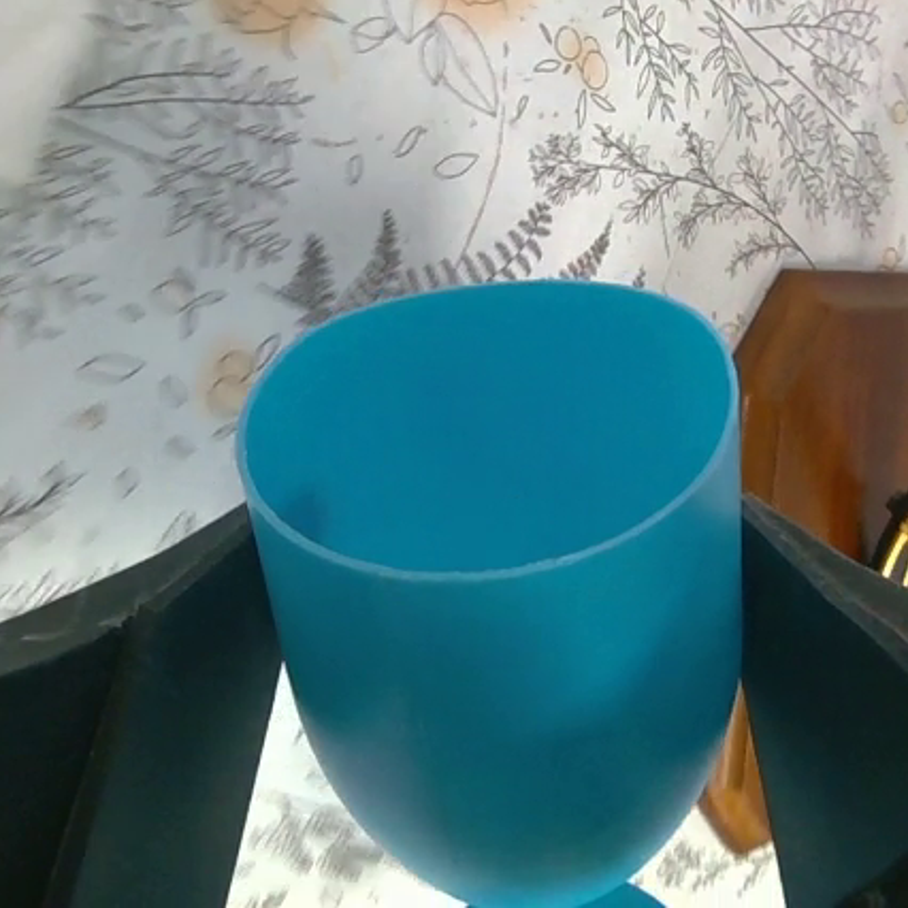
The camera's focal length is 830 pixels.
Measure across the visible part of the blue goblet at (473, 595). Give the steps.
Actual size ≈ 6.2 cm
Opposite edges: (271, 598), (738, 592)
Apparent size = √((738 - 271)² + (598 - 592)²) = 467 px
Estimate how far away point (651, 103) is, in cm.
23.0
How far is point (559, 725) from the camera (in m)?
0.096
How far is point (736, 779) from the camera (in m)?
0.286
